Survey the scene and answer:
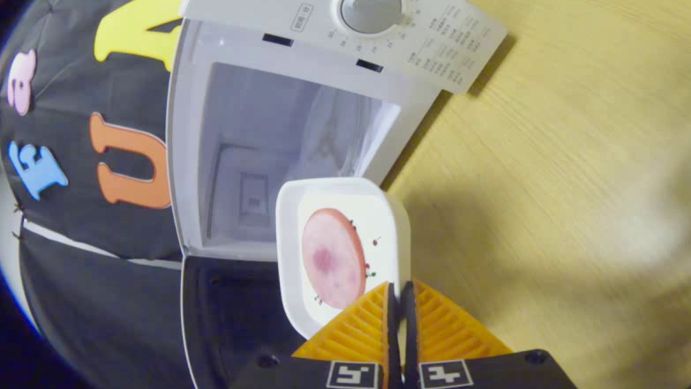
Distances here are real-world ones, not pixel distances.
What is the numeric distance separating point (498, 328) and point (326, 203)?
0.164 metres

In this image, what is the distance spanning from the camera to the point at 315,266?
0.732 feet

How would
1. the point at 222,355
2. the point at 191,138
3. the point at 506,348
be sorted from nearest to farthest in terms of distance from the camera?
the point at 506,348, the point at 191,138, the point at 222,355

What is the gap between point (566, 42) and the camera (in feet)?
0.404

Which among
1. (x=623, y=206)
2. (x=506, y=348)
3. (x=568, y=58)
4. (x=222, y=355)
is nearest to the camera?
(x=506, y=348)

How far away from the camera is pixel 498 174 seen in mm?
181

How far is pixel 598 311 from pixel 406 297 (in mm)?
111

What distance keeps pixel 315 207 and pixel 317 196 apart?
0.011 meters

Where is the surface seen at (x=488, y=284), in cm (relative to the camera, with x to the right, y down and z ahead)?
(9.8, 7.5, 17.5)

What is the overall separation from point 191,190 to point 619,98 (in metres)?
0.354

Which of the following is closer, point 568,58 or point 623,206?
point 623,206

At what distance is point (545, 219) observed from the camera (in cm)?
14.1

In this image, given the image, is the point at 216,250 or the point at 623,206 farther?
the point at 216,250

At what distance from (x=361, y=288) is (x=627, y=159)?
18.0 cm

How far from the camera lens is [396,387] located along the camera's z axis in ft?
0.214

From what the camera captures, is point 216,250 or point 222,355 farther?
point 216,250

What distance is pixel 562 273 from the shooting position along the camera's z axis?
124 mm

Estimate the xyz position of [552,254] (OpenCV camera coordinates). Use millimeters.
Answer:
(119, 44, 133)

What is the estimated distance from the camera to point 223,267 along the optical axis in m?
0.343

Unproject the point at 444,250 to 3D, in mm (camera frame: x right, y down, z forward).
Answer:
(80, 54, 223)

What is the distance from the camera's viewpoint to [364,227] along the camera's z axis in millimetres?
176

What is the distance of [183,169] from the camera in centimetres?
23.8

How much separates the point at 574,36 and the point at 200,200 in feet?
1.227
